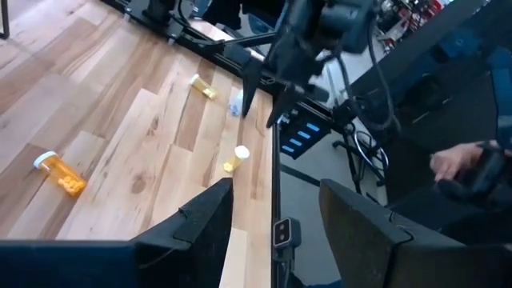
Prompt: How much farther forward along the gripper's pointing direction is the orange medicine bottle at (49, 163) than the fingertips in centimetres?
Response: 20.8

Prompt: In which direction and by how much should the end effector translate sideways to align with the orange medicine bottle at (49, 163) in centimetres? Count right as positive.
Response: -28.2

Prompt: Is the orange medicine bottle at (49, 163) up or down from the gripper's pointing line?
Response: down

